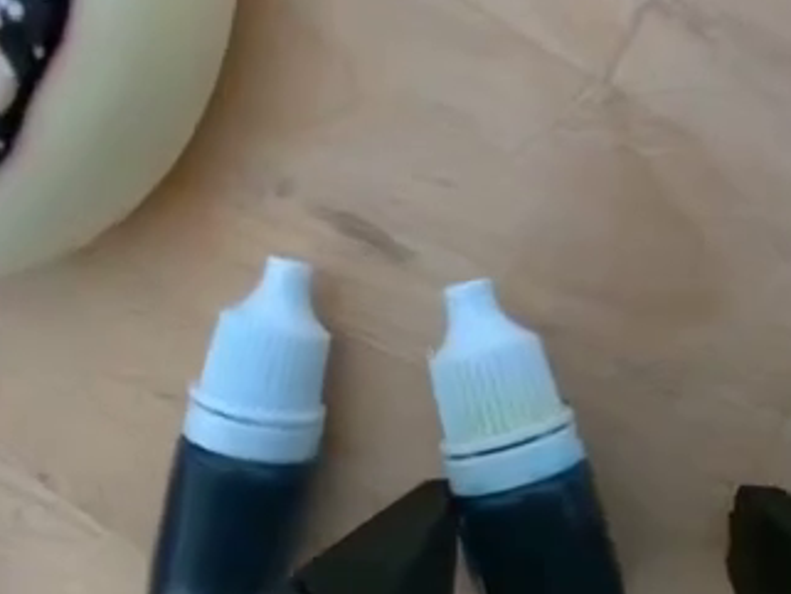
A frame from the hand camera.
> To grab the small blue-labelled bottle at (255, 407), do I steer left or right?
I'm going with left.
